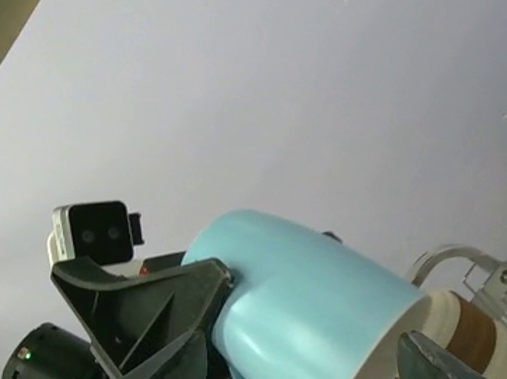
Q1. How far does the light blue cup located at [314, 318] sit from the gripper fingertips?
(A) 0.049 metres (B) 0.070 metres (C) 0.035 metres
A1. B

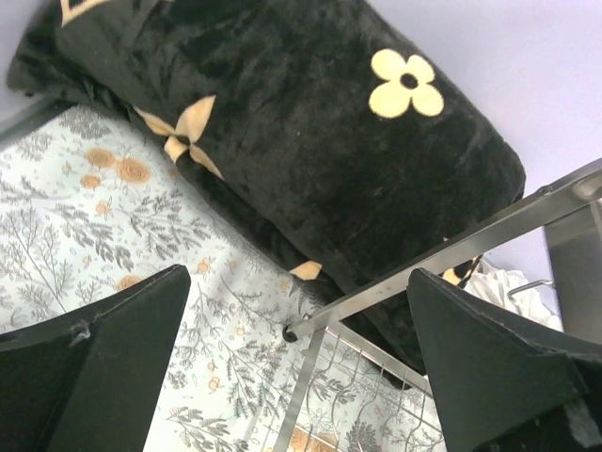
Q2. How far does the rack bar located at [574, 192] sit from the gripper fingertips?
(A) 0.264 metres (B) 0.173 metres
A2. B

